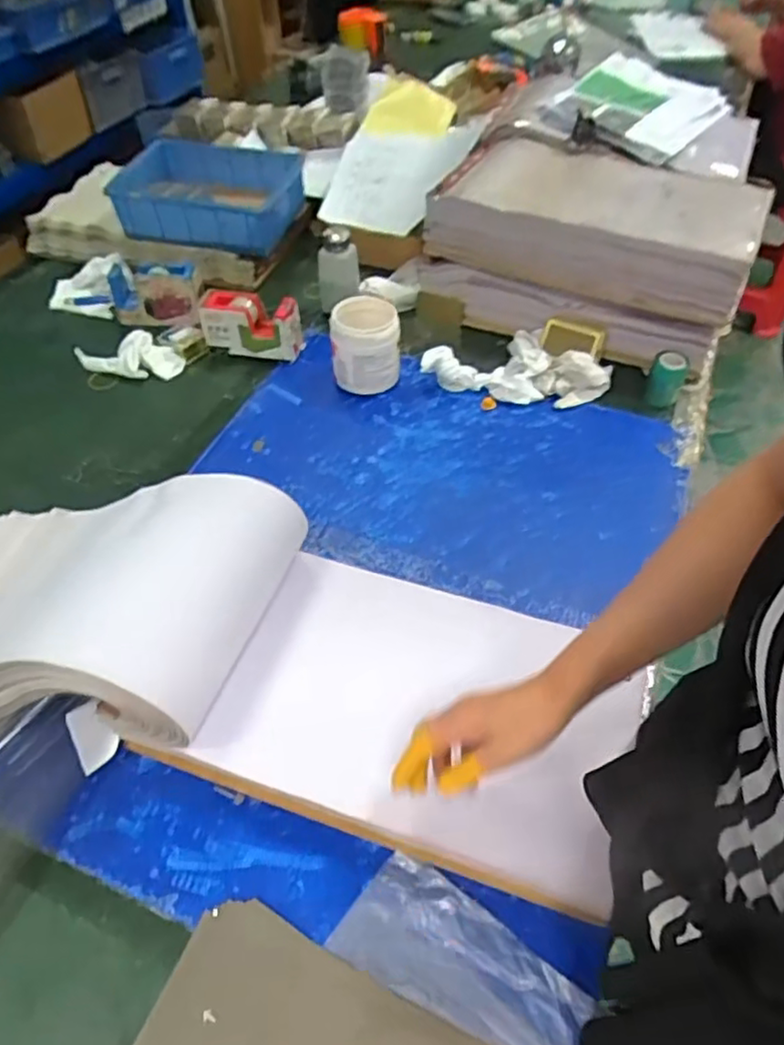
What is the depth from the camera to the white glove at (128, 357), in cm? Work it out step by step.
Edge pixels: (74, 352), (183, 356)
Real size across the line of sight ≈ 16.4 cm
Apparent size = √((183 - 74)² + (356 - 352)²) = 109 px
Focal length ≈ 650 px
Depth = focal length · real size / apparent size = 650 · 16.4 / 109 = 97.8 cm
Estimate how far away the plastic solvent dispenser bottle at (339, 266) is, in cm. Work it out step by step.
Edge pixels: (324, 229), (332, 311)
Real size across the line of sight ≈ 13.2 cm
Apparent size = √((332 - 324)² + (311 - 229)²) = 82 px
Depth = focal length · real size / apparent size = 650 · 13.2 / 82 = 104.6 cm
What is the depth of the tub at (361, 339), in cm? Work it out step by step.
Edge pixels: (364, 294), (364, 397)
Real size across the line of sight ≈ 14.7 cm
Apparent size = 397 - 294 = 103 px
Depth = focal length · real size / apparent size = 650 · 14.7 / 103 = 92.8 cm
